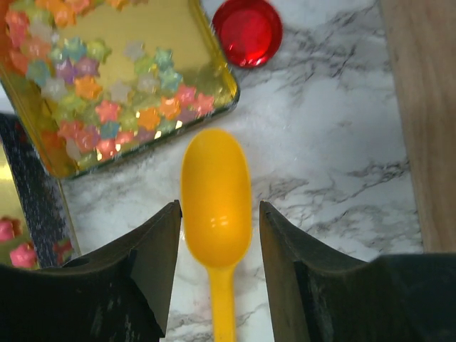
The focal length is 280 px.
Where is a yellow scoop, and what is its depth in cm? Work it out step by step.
Location: (216, 195)
Edge pixels: (185, 237), (250, 234)
Size in the image = √((250 - 185)² + (237 - 234)²) = 65 px
True size ≈ 5.7 cm
Distance = focal length × true size / size in the image = 280 × 5.7 / 65 = 24.6 cm
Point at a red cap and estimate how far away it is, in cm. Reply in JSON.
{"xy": [247, 25], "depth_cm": 26.0}
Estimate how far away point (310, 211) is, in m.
0.28
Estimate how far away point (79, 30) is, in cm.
25.7
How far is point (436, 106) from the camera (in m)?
0.26
